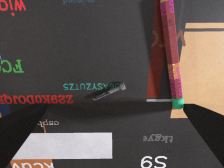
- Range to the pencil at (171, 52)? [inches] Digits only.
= 3.5
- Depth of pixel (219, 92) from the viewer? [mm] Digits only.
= 106
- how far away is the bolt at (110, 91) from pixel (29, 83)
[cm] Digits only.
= 6.3
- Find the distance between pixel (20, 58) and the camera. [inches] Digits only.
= 3.8
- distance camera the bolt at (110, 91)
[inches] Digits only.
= 4.0
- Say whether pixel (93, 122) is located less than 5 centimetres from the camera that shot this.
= no
